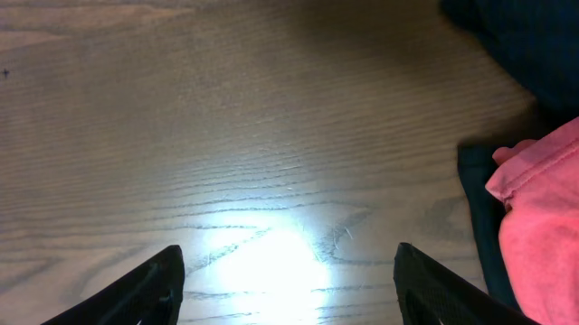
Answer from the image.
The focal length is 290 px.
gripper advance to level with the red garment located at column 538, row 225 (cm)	10.7
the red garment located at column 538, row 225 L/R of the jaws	right
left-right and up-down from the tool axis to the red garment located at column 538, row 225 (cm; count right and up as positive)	(18.7, -6.2)
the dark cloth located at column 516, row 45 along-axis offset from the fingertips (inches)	6.1
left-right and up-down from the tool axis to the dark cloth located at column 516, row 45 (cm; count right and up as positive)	(16.4, 6.0)
